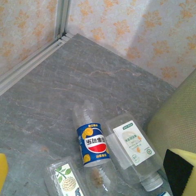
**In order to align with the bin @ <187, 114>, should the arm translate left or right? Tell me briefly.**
Should be right.

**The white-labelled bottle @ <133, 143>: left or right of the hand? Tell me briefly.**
My answer: right.

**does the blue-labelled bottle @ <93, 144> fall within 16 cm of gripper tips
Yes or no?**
no

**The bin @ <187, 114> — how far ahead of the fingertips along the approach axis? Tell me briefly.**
Approx. 17.8 cm.

